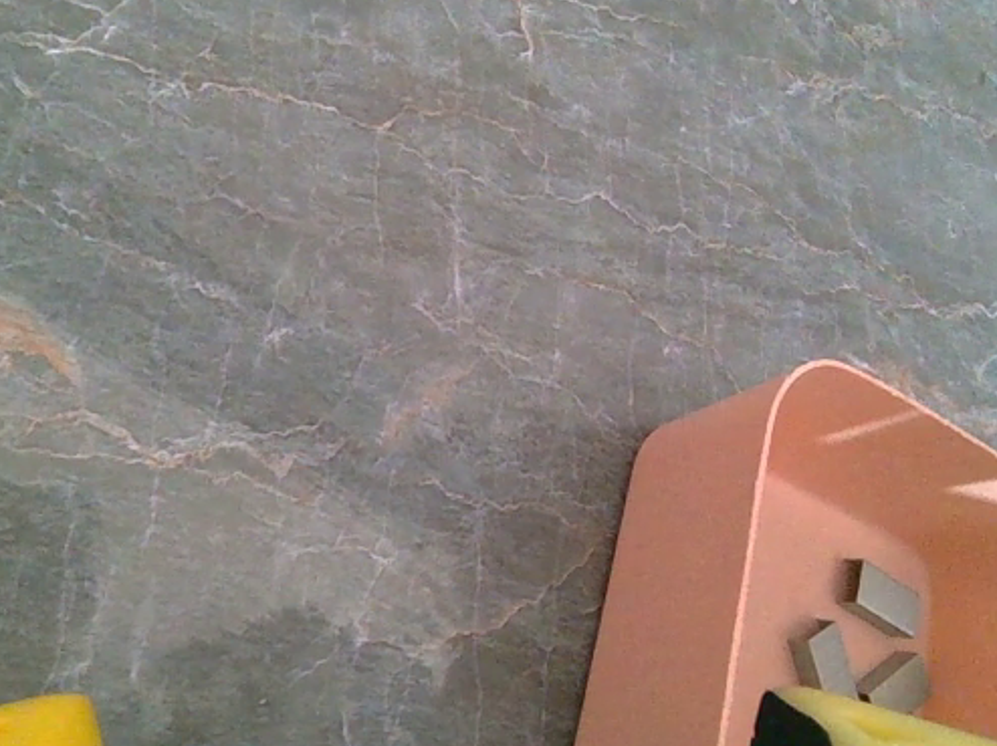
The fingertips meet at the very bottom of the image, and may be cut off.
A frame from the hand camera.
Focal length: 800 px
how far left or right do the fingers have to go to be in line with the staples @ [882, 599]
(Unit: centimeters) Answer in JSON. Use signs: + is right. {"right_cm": 12.4}
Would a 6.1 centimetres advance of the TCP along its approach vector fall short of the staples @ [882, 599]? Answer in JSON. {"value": true}
